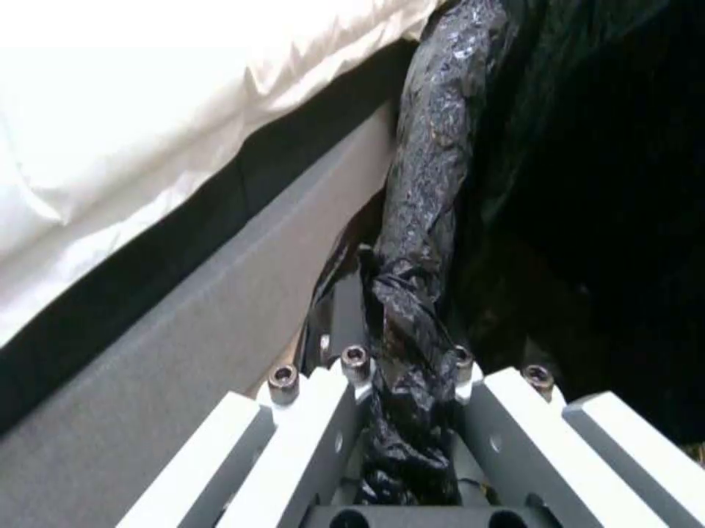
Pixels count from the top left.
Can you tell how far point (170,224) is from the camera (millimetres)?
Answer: Roughly 415 millimetres
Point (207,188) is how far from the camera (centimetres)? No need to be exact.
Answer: Roughly 46 centimetres
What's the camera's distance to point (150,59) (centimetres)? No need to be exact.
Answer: Roughly 31 centimetres
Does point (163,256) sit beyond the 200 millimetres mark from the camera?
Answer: Yes
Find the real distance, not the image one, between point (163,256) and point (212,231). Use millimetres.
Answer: Roughly 76 millimetres
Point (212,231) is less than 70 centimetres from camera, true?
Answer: Yes
